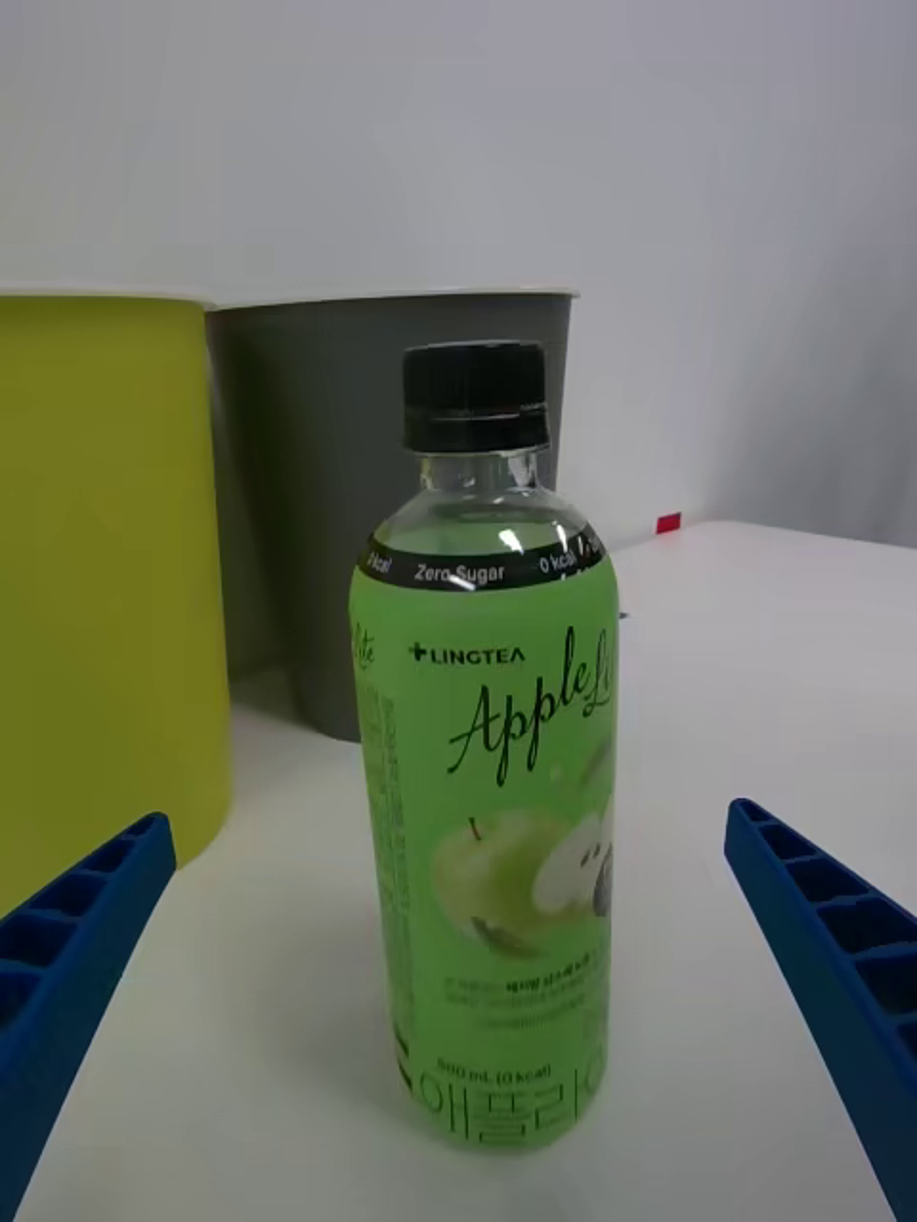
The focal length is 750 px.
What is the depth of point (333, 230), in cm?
47.9
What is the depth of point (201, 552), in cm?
31.1
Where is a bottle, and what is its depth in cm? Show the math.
Pixel: (490, 764)
Endpoints: (362, 745), (616, 745)
Apparent size = 616 - 362 = 254 px
Physical size ≈ 5.9 cm
Distance = focal length × physical size / apparent size = 750 × 5.9 / 254 = 17.4 cm
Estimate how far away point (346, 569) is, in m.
0.38
